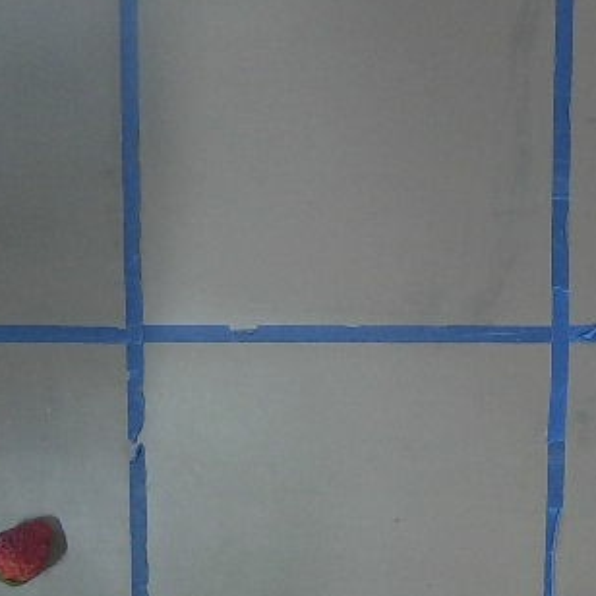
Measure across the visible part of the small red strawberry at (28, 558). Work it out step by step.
True span ≈ 3.0 cm
Edge pixels: (14, 528), (37, 575)
Apparent span = √((37 − 14)² + (575 − 528)²) = 52 px
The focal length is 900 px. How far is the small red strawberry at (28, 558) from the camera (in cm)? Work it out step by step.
Distance from the camera = focal length × true span ÷ apparent span = 900 × 3.0 ÷ 52 = 51.9 cm
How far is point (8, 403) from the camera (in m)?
0.519
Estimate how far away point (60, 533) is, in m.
0.527
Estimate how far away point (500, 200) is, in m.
0.508
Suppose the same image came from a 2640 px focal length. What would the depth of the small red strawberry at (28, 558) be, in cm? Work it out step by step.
Distance from the camera = focal length × true span ÷ apparent span = 2640 × 3.0 ÷ 52 = 152.3 cm
